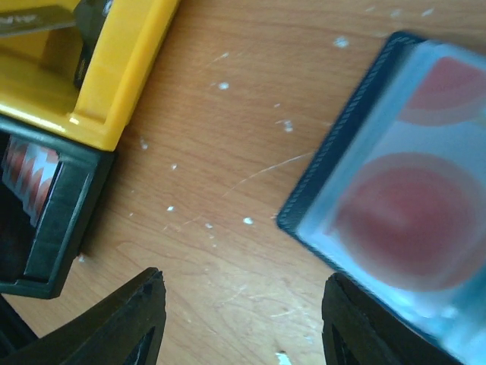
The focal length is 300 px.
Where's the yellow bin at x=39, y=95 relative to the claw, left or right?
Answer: Left
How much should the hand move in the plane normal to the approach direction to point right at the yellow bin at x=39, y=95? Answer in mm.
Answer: 129 mm left and 36 mm up
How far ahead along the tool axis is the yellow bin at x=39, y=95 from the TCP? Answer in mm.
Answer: Approx. 114 mm
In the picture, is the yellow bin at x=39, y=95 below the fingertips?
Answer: No
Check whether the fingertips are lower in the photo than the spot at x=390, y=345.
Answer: No
